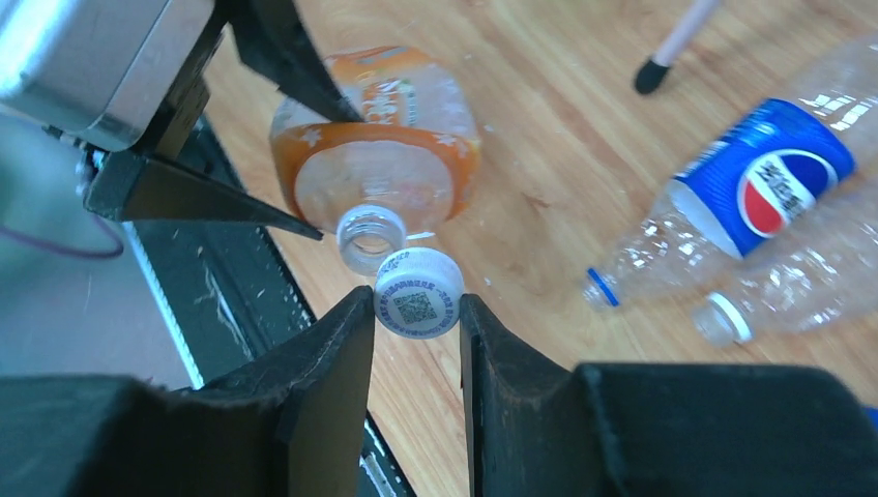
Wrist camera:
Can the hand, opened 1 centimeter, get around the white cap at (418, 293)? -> No
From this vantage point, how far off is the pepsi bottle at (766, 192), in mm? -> 257
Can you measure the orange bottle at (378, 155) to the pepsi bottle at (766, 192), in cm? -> 22.6
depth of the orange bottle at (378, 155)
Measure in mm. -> 212
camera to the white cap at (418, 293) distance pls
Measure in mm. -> 137
